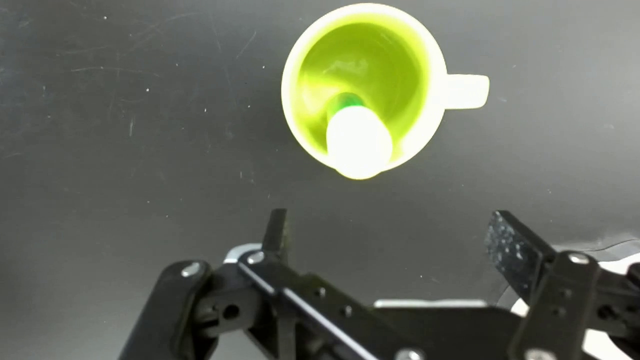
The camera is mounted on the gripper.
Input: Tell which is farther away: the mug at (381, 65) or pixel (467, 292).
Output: pixel (467, 292)
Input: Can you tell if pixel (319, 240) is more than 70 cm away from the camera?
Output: no
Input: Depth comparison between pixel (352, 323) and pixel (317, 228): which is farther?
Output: pixel (317, 228)
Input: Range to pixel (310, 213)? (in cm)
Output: 31.5 cm
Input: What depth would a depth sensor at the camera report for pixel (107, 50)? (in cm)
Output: 27.6 cm
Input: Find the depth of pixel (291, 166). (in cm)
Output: 30.3 cm
